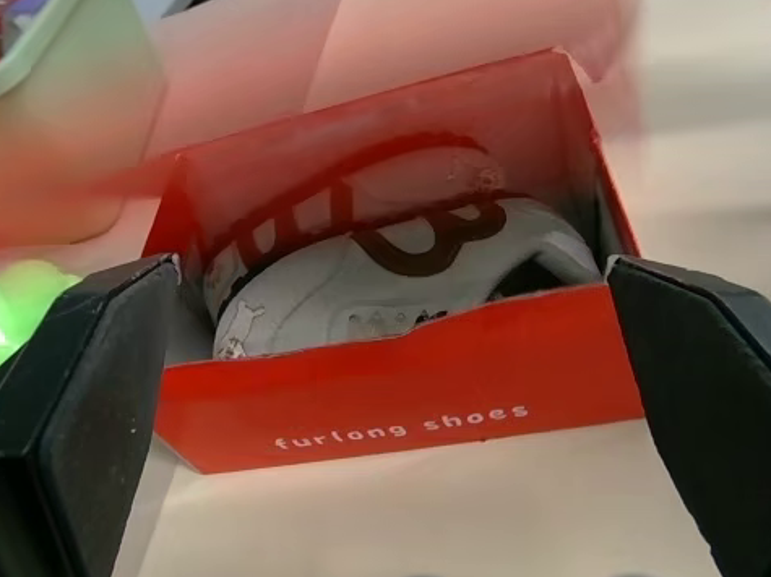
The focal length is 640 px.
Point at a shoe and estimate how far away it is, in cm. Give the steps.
Location: (369, 284)
Edge pixels: (220, 323), (575, 231)
Apparent span = √((575 − 220)² + (323 − 231)²) = 367 px
Real span ≈ 15.0 cm
Distance = focal length × real span ÷ apparent span = 640 × 15.0 ÷ 367 = 26.2 cm
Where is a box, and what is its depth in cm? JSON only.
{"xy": [336, 406], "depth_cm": 23.7}
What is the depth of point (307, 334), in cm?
25.0
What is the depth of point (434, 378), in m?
0.222
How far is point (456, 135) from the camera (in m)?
0.297
